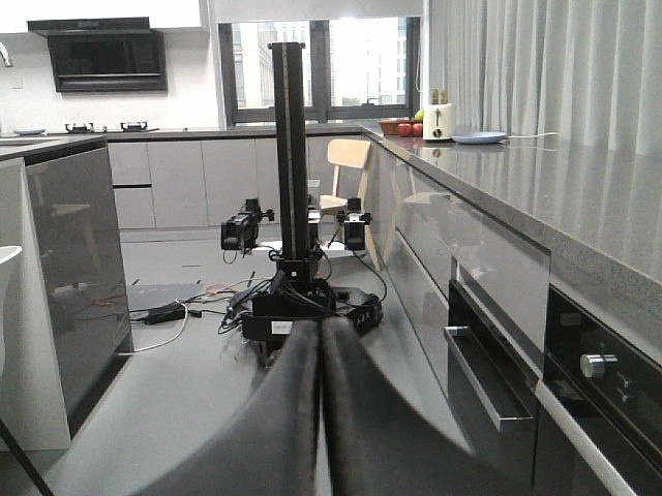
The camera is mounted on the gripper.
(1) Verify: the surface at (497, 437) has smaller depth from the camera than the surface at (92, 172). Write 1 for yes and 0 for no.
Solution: 1
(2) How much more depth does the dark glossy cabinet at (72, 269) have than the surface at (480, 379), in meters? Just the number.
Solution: 0.56
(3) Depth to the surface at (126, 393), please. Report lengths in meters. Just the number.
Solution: 1.93
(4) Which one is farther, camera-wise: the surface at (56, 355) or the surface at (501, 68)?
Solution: surface at (501, 68)
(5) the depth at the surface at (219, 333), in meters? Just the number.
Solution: 2.34
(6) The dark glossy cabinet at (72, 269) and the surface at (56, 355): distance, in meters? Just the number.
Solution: 0.30
